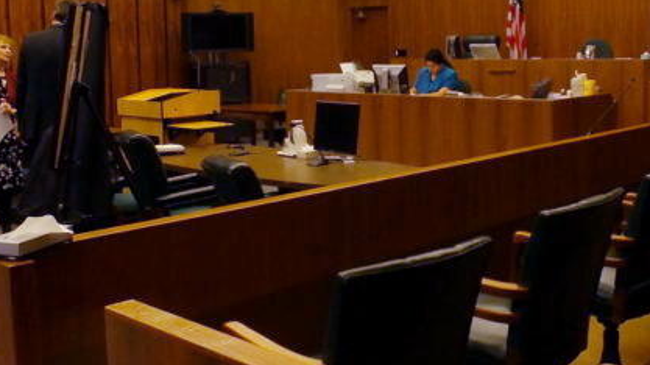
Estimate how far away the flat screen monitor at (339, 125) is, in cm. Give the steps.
Opposite edges: (336, 101), (336, 154)
Physical size: about 30.7 cm
Size in the image = 154 - 101 = 53 px
Focal length: about 840 px
Depth = focal length * physical size / size in the image = 840 * 30.7 / 53 = 486.6 cm
